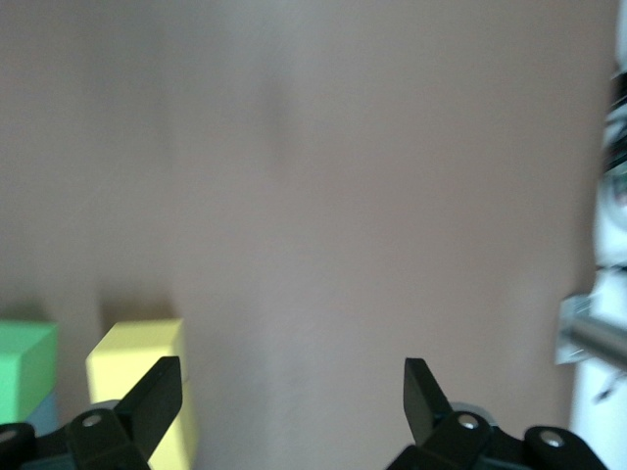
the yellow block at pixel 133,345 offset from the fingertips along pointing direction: 0.139 metres.
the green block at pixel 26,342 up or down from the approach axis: Down.
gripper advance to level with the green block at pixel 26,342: 0.153 metres.
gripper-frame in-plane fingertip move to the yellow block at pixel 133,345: Left: 0.138 metres, down: 0.036 metres.
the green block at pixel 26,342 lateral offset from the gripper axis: Left: 0.236 metres.
